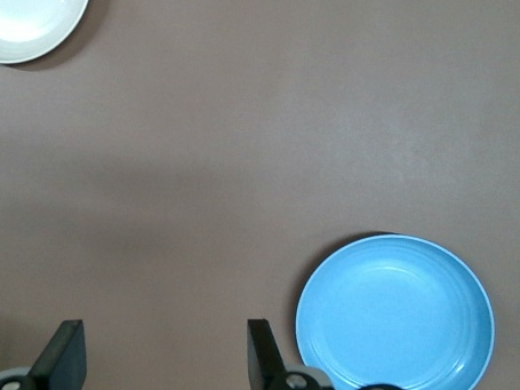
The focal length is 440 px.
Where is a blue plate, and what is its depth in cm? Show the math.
Location: (393, 311)
Edge pixels: (299, 304), (494, 336)
Apparent size = √((494 - 299)² + (336 - 304)²) = 198 px
Actual size ≈ 19.5 cm
Distance = focal length × actual size / apparent size = 440 × 19.5 / 198 = 43.3 cm
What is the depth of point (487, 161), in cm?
46.2
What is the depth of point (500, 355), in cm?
46.8
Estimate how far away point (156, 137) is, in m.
0.506
